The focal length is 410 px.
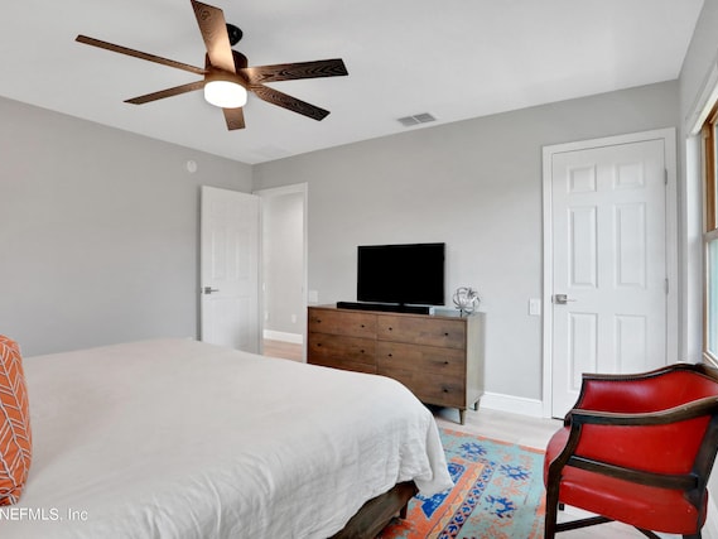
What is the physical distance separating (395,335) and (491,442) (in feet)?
3.64

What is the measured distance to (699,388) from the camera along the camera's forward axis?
5.62 feet

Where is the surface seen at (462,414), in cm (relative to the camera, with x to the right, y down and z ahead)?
(83, 116, 327)

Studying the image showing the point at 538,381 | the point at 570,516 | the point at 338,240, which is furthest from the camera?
the point at 338,240

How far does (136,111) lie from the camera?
349 centimetres

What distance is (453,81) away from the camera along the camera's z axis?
2.95 metres

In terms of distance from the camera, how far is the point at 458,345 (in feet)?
10.7

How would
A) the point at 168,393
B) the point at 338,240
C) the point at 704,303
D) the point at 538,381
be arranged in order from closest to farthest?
the point at 168,393 < the point at 704,303 < the point at 538,381 < the point at 338,240

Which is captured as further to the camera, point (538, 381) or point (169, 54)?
point (538, 381)

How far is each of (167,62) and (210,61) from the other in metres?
0.20

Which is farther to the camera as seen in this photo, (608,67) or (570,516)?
(608,67)

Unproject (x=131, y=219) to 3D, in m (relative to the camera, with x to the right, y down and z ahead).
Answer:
(-2.27, -0.50, 4.02)

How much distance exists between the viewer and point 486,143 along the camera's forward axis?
3.63 m

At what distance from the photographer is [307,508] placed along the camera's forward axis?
1.26 metres

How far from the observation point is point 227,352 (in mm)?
2473

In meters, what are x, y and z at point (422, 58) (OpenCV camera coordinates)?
(0.40, -1.36, 2.62)

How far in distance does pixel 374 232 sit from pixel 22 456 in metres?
3.53

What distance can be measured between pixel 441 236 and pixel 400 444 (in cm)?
248

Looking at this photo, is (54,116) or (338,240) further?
(338,240)

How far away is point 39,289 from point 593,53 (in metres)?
4.51

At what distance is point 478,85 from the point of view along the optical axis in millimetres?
3016

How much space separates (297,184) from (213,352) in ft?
9.35

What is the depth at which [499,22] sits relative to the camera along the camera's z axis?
2.25 metres
